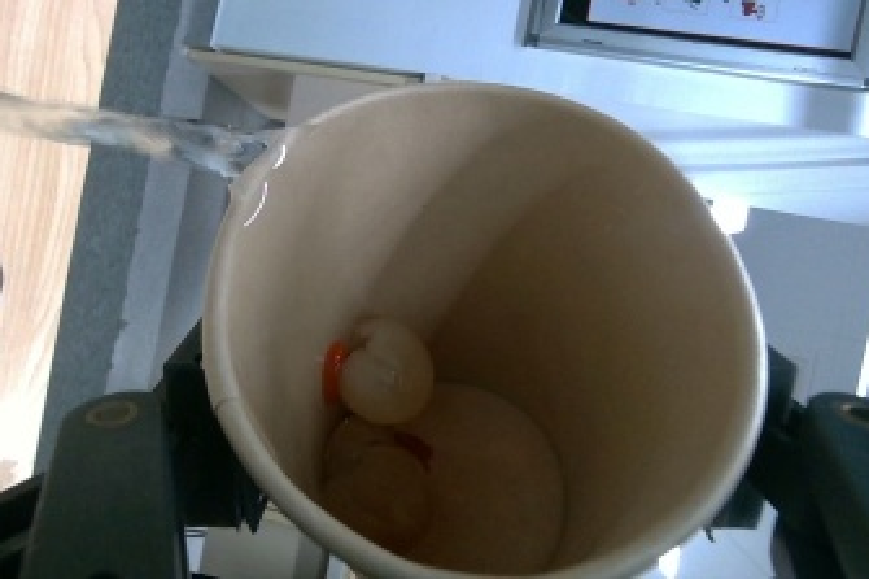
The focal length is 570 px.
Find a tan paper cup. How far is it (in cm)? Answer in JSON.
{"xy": [463, 209], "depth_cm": 12.3}
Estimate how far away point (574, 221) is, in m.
0.110
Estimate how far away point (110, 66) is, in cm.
125.8
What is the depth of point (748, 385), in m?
0.070
